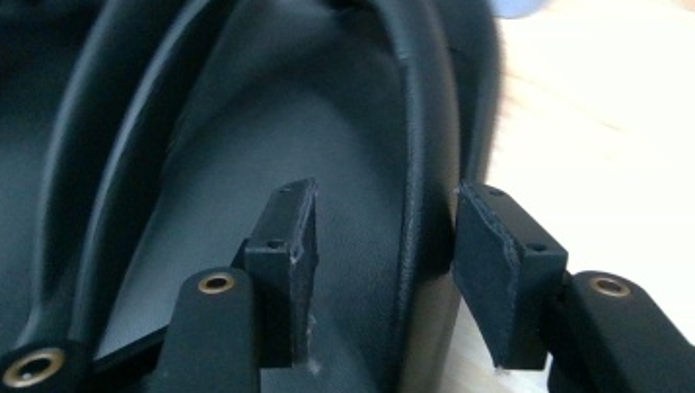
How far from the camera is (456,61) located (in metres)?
0.176

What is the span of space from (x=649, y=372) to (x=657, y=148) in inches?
5.91

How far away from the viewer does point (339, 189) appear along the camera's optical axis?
15.2 centimetres

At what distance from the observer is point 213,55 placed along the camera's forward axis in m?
0.184

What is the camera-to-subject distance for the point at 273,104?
17.4cm

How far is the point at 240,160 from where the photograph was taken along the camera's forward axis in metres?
0.163

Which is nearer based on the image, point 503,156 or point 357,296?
point 357,296

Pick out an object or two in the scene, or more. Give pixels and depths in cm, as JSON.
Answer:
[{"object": "strap", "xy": [423, 158], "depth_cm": 9.6}]

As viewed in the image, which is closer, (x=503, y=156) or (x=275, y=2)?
(x=503, y=156)

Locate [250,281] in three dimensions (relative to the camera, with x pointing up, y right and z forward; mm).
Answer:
(-14, -16, 69)

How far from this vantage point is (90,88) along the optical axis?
155mm

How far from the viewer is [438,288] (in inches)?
3.94

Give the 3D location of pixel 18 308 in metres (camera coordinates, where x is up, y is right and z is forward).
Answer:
(-0.035, -0.104, 0.131)

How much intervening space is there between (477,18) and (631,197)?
95 millimetres

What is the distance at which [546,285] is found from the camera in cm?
7.1

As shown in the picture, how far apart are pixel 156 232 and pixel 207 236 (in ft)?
0.070

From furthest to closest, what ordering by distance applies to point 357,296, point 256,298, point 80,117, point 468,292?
1. point 80,117
2. point 357,296
3. point 468,292
4. point 256,298

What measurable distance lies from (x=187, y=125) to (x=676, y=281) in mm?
187
